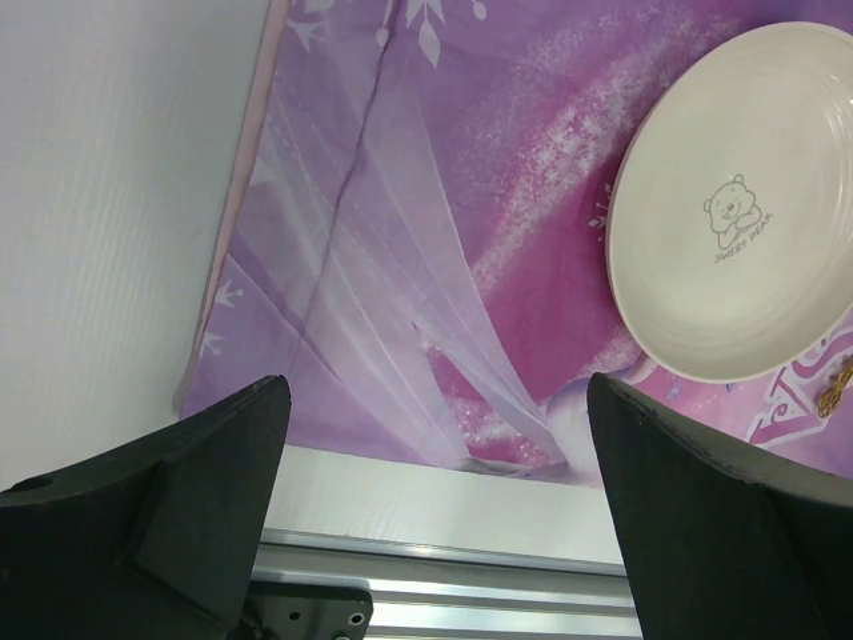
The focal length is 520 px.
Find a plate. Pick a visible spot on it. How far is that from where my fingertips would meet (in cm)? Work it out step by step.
Where the fingertips would meet: pixel (436, 388), depth ≈ 14.9 cm
Plate: pixel (693, 300), depth ≈ 32.3 cm
Ahead = object depth − fingertip depth = 32.3 − 14.9 = 17.4 cm
Right of the fingertips ≈ 16.1 cm
Down from the fingertips ≈ -3.2 cm
Straight-line distance = √(ahead² + right² + down²) = √(17.4² + 16.1² + (-3.2)²) = 23.9 cm
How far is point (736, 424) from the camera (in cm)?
37.4
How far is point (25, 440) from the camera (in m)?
0.255
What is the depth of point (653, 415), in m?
0.108
